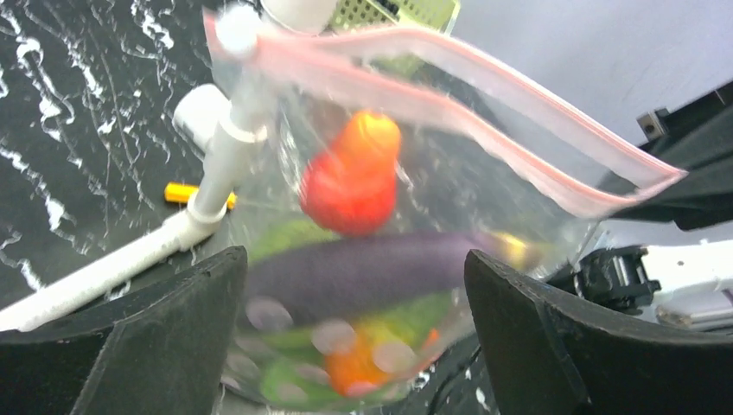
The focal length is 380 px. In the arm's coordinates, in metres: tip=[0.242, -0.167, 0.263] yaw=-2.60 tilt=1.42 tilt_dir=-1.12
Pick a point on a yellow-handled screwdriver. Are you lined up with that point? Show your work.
Yellow-handled screwdriver: pixel (179, 190)
Where the gripper would land, going straight down: (220, 350)
Gap right in the picture ≈ -0.068 m
Gap up in the picture ≈ 0.140 m
Picture right, in the arm's axes = (cos(yaw), sin(yaw)) = (cos(-2.60), sin(-2.60)) = (-0.857, -0.516)
Picture up, in the arm's axes = (-sin(yaw), cos(yaw)) = (0.516, -0.857)
Move = gap right * picture right + gap up * picture up = -0.068 * (-0.857, -0.516) + 0.140 * (0.516, -0.857) = (0.131, -0.085) m
Target = tip + move = (0.242, -0.167) + (0.131, -0.085) = (0.373, -0.252) m
Distance to move = sqrt(0.131^2 + (-0.085)^2) = 0.156 m
Lined up (within 0.02 m)? 0.156 >= 0.02, so no
